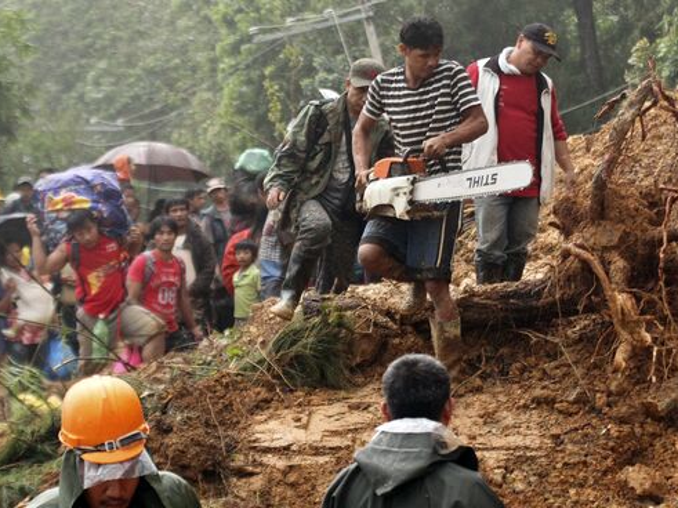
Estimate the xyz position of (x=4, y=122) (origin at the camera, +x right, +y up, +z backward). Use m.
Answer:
(-4.57, 1.80, -28.39)

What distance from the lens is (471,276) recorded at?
560 inches

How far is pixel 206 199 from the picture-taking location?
22.6 m

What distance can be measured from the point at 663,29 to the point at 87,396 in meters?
22.5

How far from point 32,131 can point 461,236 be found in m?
27.8

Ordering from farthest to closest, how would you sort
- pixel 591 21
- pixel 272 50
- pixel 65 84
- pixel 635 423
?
pixel 65 84 > pixel 272 50 > pixel 591 21 > pixel 635 423

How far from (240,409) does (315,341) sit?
67cm

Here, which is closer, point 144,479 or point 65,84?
point 144,479

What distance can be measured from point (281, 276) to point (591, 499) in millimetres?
6655

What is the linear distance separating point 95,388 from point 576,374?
4236 millimetres

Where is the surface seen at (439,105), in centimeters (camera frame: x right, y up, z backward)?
(52, 77, -1070)

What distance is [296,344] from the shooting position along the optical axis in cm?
1167

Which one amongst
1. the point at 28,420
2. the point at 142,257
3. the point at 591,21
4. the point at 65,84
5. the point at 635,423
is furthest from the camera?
the point at 65,84

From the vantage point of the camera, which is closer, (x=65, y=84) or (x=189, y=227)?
(x=189, y=227)

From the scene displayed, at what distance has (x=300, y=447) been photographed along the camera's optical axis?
34.5 feet

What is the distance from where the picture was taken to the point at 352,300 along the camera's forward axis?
39.5ft

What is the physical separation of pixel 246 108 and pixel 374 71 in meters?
25.6

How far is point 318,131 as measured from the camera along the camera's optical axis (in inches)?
492

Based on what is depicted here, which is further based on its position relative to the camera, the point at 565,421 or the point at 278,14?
the point at 278,14

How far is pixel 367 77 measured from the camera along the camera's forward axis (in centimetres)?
1227

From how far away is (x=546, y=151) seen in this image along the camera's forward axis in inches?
493

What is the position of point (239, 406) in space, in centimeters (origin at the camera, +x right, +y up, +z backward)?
(-54, -83, -1131)

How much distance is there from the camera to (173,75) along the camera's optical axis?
55.0m
